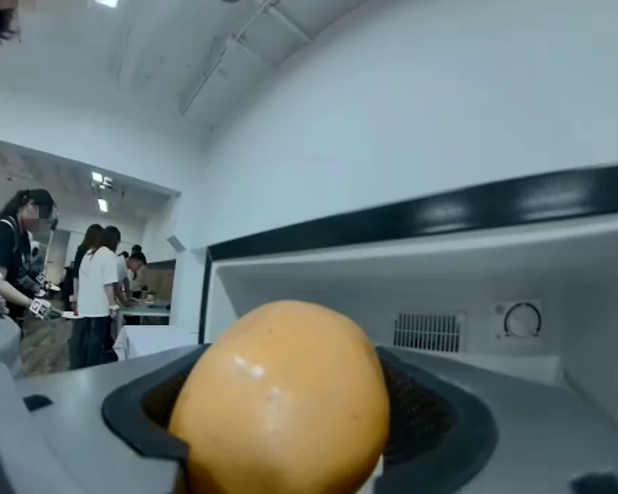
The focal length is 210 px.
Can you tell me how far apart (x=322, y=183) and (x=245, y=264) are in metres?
0.90

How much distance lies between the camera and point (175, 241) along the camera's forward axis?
223.0 cm

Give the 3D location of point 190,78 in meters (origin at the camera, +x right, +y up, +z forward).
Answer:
(-1.464, 2.196, 1.965)

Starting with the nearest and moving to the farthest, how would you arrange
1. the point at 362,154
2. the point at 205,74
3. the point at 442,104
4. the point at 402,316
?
the point at 402,316, the point at 442,104, the point at 362,154, the point at 205,74

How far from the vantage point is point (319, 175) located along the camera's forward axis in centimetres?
104.2

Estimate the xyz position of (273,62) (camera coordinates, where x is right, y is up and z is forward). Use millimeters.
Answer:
(-317, 1909, 1708)

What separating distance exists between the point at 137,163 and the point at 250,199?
1.74 metres

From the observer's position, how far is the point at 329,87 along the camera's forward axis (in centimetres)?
110.1

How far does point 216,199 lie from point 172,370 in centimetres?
213.4

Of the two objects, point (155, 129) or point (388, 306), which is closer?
point (388, 306)

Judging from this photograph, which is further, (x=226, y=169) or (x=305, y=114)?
(x=226, y=169)

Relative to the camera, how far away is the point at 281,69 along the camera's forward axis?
62.31 inches

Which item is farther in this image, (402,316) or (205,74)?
(205,74)

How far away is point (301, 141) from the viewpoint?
1.19 m

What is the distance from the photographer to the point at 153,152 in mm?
2019

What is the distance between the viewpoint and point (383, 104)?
81.6cm

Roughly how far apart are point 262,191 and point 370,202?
830 mm

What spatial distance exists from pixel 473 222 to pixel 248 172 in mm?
1707

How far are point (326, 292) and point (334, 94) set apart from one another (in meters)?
1.21

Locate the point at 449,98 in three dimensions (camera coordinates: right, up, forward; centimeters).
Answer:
(52.3, 53.0, 59.3)

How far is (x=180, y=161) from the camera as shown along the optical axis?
229.1cm

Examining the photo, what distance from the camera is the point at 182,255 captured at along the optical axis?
7.277ft

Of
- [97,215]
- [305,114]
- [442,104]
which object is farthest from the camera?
[97,215]
